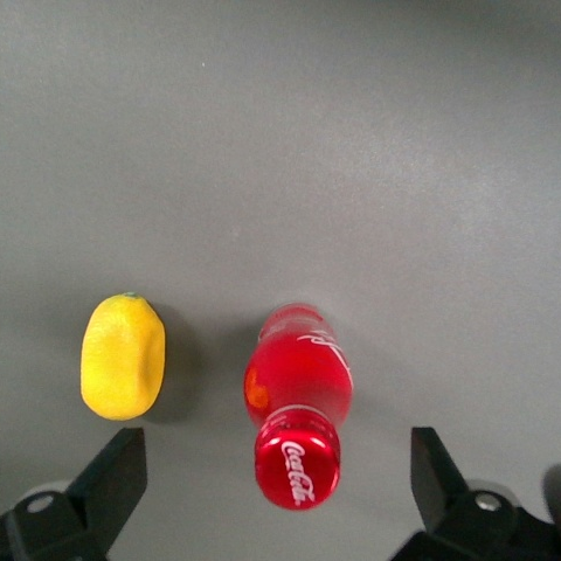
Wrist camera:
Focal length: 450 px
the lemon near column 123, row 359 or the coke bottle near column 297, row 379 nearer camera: coke bottle
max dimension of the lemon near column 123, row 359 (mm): 77
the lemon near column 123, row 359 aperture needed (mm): 49
